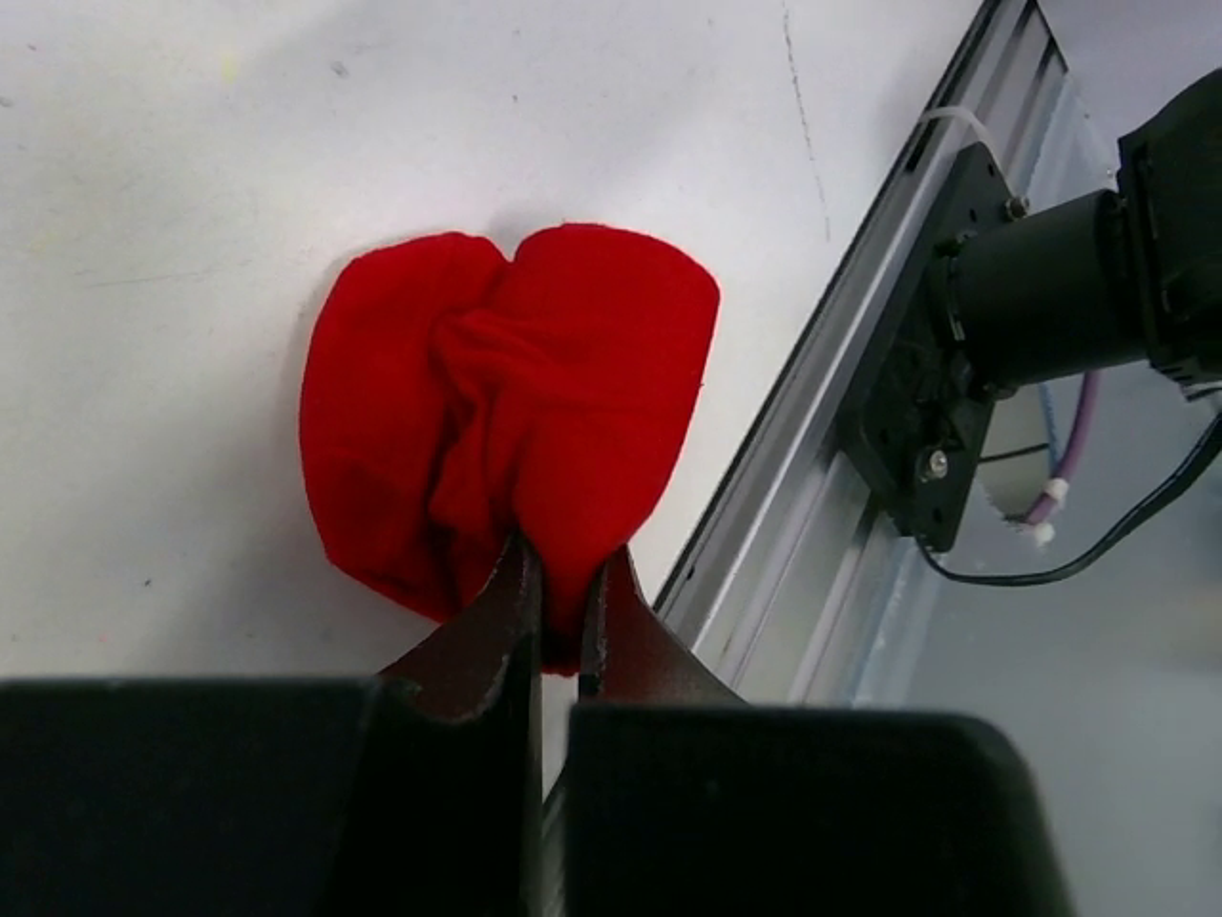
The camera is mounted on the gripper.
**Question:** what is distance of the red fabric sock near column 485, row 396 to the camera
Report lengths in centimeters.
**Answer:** It's roughly 13.8 cm from the lens.

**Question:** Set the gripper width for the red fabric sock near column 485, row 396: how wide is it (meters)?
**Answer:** I'd put it at 0.071 m.

